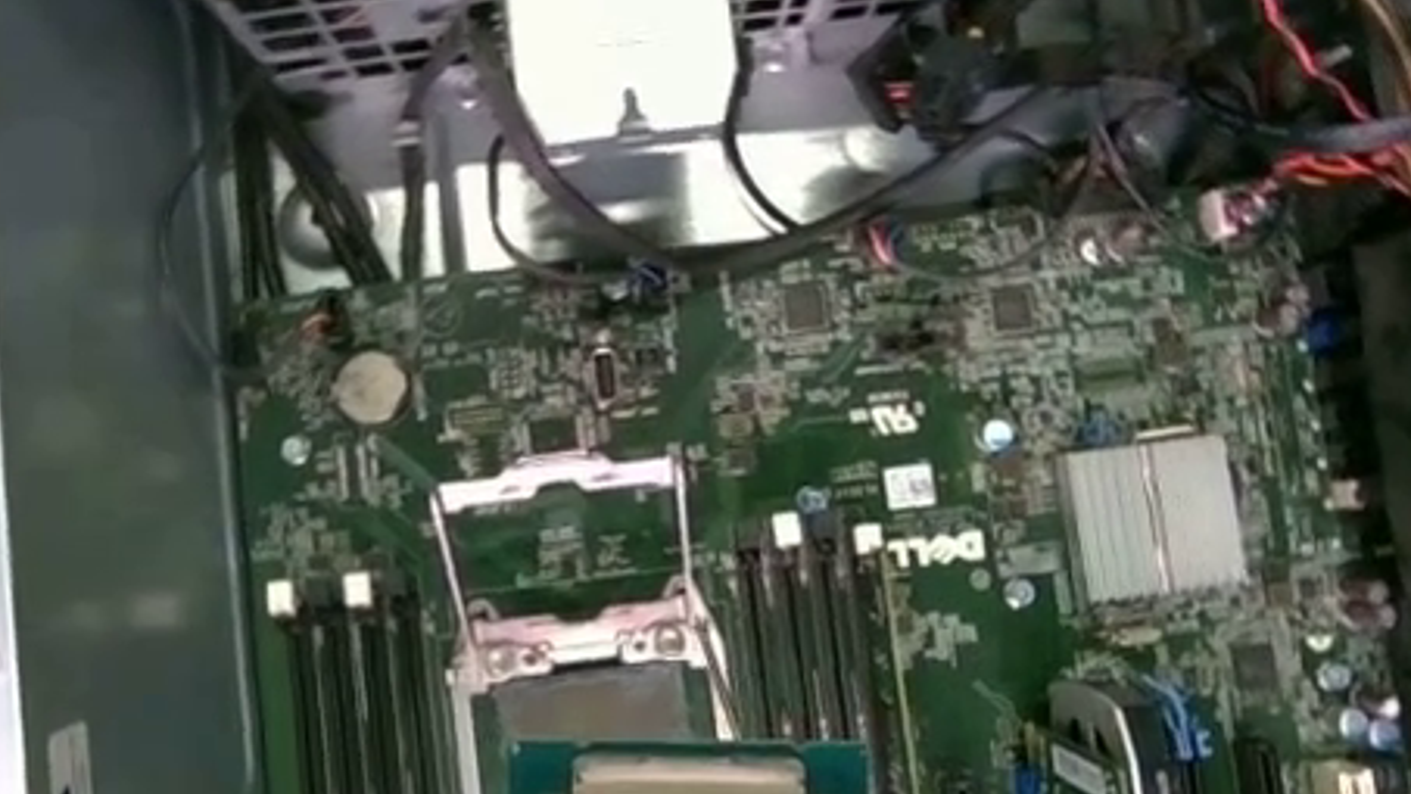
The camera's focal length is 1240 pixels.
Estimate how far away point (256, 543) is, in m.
0.344
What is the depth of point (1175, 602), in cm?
33.8
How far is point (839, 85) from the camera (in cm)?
37.0
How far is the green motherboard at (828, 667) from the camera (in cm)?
34.1
